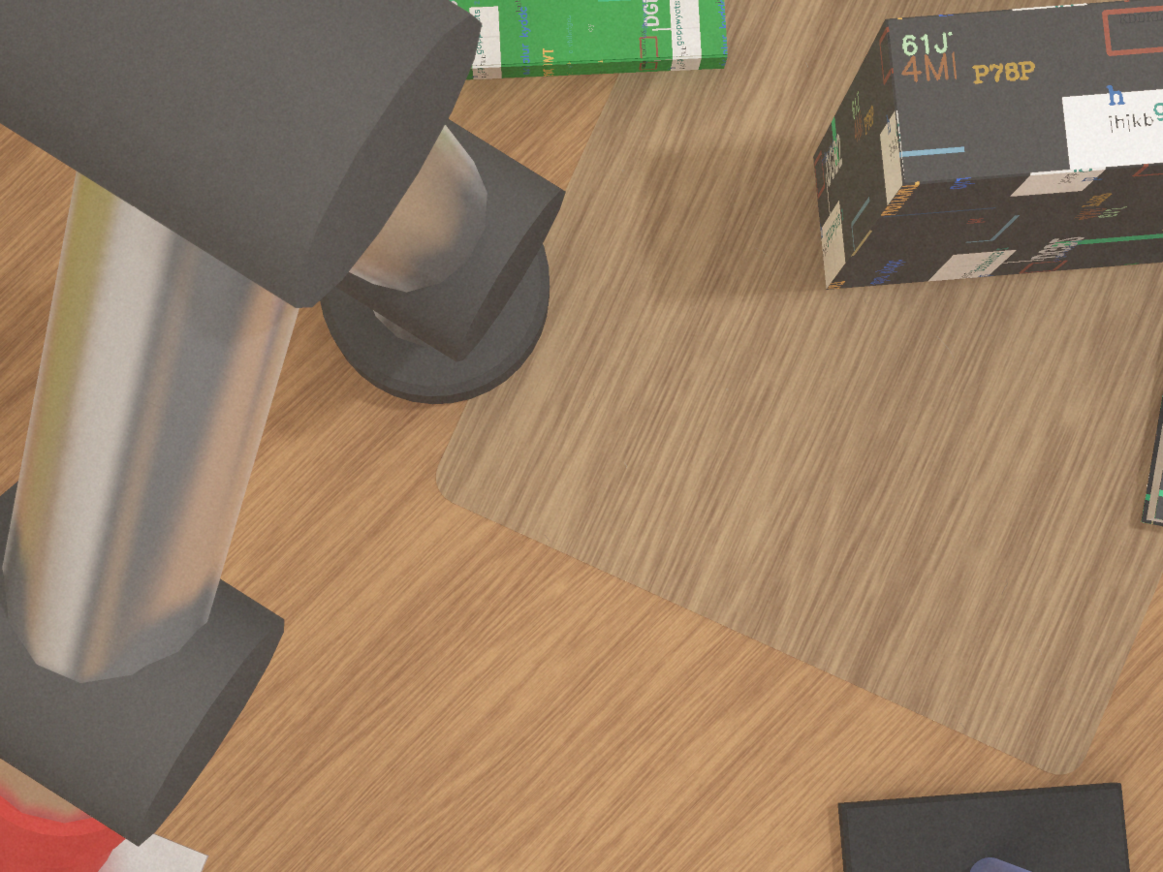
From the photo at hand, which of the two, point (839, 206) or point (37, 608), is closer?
point (37, 608)

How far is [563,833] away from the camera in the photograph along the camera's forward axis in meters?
0.96

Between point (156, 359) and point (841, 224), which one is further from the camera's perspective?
point (841, 224)

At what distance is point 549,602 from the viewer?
3.204 feet

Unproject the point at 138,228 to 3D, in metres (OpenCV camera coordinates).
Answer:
(-0.099, -0.047, 0.492)

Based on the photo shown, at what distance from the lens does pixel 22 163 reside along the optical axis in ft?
3.26

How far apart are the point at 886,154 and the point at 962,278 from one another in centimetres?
19.3

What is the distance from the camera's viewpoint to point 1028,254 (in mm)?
948

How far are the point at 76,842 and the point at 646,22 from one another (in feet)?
1.53

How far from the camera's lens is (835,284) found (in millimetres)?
982

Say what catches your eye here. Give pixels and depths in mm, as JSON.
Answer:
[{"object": "box", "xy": [997, 146], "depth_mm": 789}]

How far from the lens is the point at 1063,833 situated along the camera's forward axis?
0.95 meters

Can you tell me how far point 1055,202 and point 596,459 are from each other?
9.73 inches

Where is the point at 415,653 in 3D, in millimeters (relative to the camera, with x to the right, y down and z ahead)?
(-74, 96, 973)

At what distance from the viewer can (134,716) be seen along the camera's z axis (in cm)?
60.1

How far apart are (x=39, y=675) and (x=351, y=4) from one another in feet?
0.76

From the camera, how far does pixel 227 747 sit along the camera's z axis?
967 mm

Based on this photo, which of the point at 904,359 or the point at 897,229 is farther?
the point at 904,359
